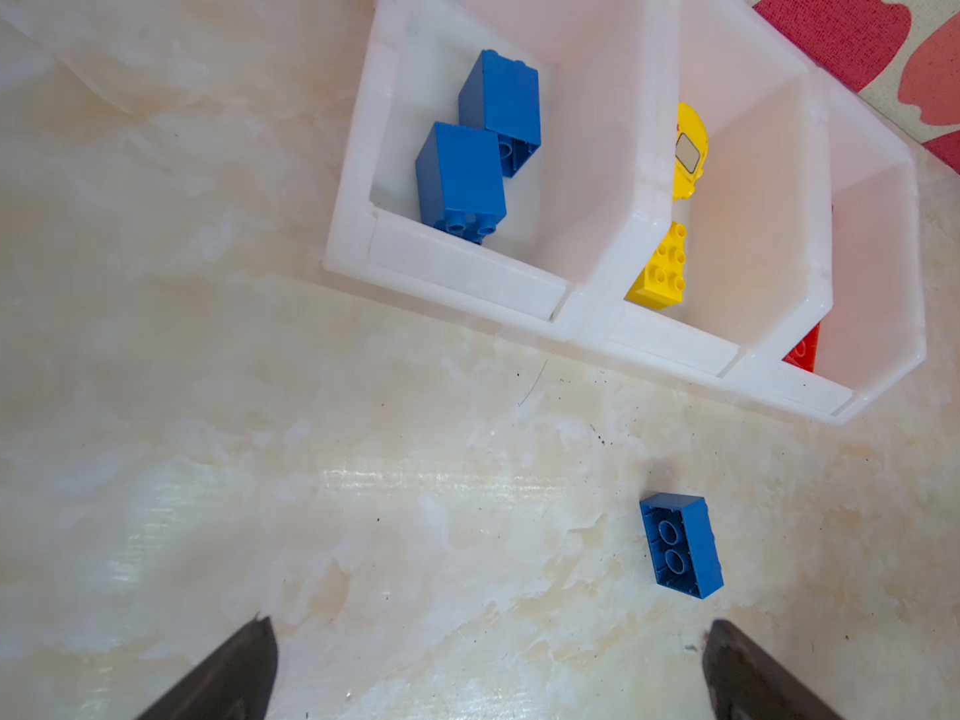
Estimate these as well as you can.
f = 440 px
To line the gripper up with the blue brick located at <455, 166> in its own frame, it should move 13 millimetres to the left and 81 millimetres up.
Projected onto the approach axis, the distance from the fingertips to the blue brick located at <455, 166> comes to 159 millimetres.
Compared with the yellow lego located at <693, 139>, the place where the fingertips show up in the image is lower.
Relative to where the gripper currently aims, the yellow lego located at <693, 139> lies 131 millimetres to the right and 93 millimetres up.
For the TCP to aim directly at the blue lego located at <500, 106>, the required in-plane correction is 8 millimetres to the right and 105 millimetres up.
